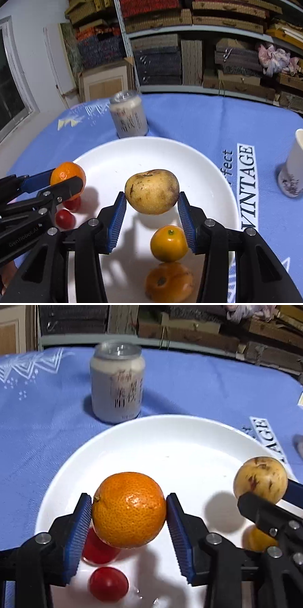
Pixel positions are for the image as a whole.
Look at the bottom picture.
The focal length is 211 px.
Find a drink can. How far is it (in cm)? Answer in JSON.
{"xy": [116, 386], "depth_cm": 22.2}
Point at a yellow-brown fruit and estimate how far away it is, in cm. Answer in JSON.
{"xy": [261, 479], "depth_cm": 12.0}
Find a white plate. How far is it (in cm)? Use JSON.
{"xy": [165, 440], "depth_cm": 22.1}
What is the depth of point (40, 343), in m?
1.044
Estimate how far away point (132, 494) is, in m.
0.106
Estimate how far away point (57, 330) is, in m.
1.024
